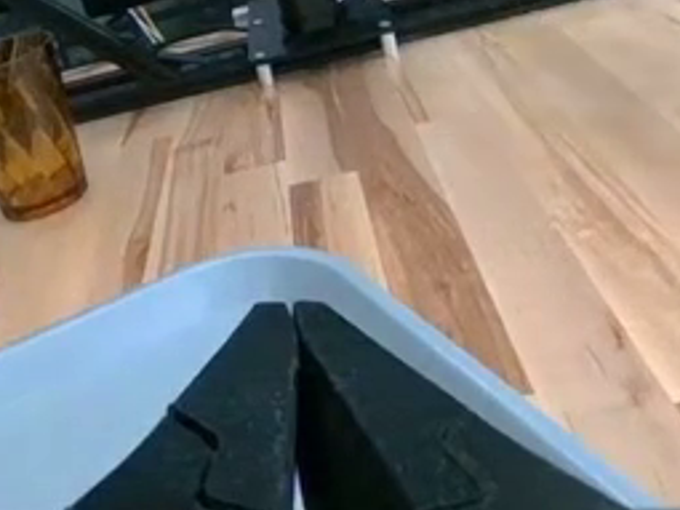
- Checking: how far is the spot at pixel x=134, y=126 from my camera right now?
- Somewhere near 71.2 centimetres.
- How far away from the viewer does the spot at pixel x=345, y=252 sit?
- I'd say 47.5 centimetres.
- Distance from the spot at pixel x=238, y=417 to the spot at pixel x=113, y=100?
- I'd say 71.9 centimetres.
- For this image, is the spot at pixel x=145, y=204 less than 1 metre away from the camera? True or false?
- true
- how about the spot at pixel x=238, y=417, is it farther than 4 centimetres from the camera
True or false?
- true
